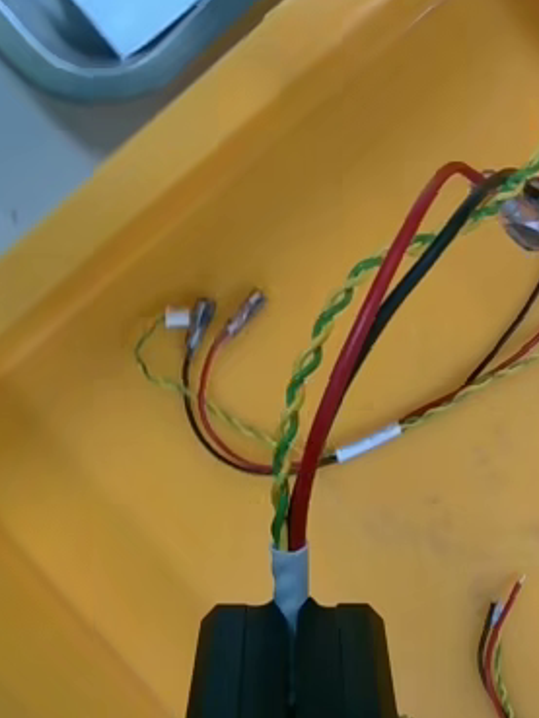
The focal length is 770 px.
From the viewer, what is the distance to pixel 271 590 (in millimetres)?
294

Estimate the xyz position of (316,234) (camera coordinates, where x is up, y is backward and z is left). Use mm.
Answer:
(42, -255, -16)

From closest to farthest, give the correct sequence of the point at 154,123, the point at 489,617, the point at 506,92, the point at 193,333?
the point at 154,123
the point at 506,92
the point at 193,333
the point at 489,617

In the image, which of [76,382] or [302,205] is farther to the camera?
[76,382]

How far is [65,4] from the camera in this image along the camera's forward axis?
0.781ft

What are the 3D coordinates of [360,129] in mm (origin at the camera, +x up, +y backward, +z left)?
(75, -243, -30)

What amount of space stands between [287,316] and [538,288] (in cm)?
8.4

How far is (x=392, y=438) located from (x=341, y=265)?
63 millimetres

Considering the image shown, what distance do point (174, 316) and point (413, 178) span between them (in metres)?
0.09

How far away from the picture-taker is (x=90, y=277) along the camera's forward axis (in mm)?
263

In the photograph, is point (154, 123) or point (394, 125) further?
point (394, 125)

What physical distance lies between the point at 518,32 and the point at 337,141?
67 mm

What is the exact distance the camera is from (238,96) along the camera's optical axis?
0.18 metres

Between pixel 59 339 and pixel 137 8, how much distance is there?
117 mm

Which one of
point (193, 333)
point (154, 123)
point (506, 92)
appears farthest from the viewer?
point (193, 333)

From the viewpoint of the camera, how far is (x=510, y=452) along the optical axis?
0.27 metres

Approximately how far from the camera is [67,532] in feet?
0.97

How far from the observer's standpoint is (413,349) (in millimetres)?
262

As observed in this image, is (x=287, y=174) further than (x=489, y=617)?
No

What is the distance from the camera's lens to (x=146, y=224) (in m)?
0.20

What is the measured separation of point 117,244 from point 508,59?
137 mm

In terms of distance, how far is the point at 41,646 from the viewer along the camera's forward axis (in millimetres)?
286

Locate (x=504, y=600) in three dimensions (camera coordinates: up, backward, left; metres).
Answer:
(-0.085, -0.284, -0.084)
